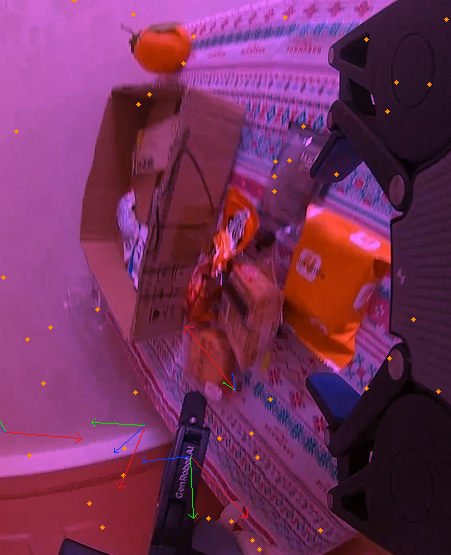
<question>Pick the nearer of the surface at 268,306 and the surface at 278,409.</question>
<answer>The surface at 268,306</answer>
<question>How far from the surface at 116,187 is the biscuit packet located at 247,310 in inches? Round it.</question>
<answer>14 in</answer>
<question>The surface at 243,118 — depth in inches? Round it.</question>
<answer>9 in</answer>
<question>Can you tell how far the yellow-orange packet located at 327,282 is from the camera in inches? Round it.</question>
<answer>6 in</answer>
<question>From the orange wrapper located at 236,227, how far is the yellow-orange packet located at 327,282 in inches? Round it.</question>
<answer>4 in</answer>
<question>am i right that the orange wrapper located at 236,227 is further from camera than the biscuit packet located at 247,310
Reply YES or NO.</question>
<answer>YES</answer>
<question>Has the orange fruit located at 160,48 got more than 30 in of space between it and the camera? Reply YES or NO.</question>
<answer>NO</answer>
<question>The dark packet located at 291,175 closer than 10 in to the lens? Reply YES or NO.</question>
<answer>YES</answer>
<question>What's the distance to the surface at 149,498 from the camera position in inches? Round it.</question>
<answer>27 in</answer>
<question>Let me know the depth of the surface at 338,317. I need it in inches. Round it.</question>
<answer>6 in</answer>
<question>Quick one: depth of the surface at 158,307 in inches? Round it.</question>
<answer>11 in</answer>
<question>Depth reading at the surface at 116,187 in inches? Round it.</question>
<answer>17 in</answer>
